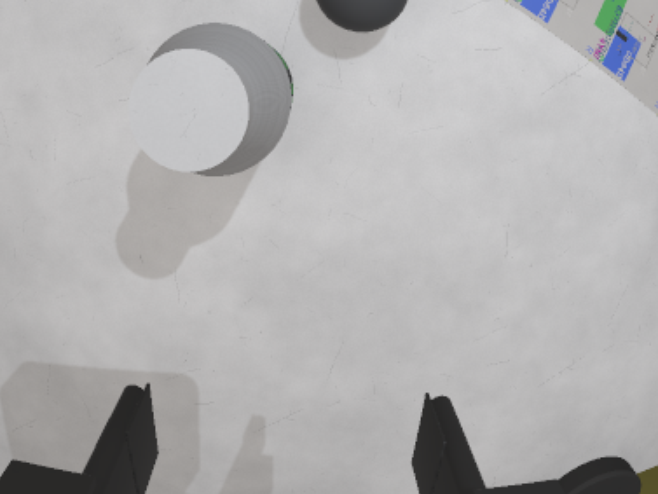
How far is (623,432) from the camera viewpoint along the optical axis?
0.335 m

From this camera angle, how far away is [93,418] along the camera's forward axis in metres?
0.302

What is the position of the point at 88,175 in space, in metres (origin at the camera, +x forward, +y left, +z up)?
(0.249, 0.126, 0.036)

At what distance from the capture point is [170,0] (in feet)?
0.730

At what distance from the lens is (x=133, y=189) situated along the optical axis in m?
0.253

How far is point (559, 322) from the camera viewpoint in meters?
0.296

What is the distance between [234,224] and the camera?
0.263m

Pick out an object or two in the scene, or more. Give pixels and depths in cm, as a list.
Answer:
- bottle (212, 100): 11.7 cm

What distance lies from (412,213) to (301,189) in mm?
59

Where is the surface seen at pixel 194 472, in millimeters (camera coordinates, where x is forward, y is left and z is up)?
(319, 87, -153)

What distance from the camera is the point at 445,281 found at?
28.1 cm

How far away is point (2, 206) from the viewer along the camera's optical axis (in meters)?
0.252
